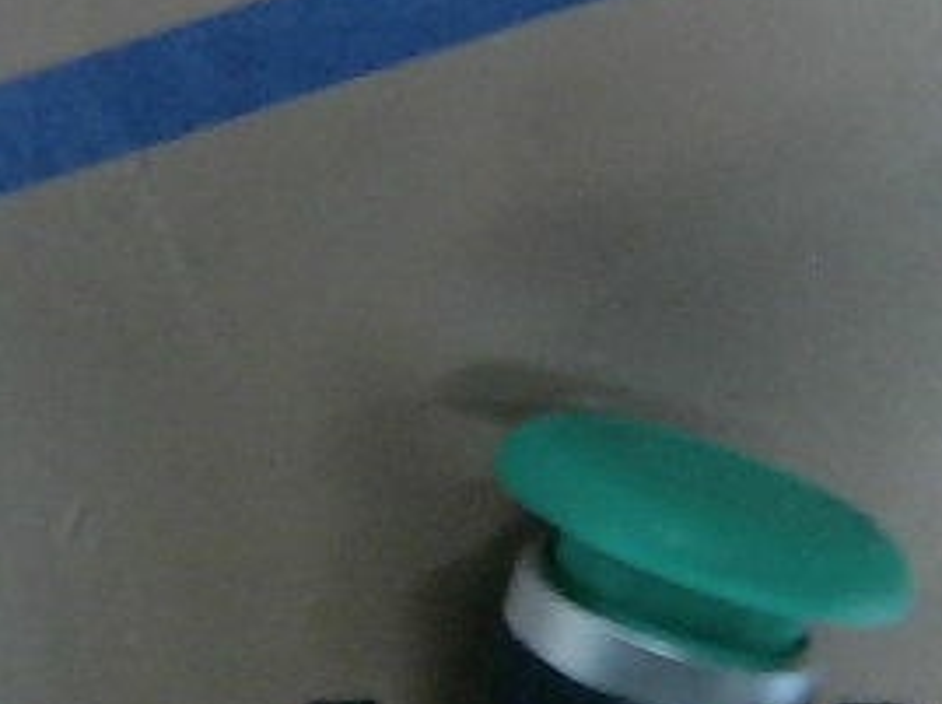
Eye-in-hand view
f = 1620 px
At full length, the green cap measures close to 0.036 metres.
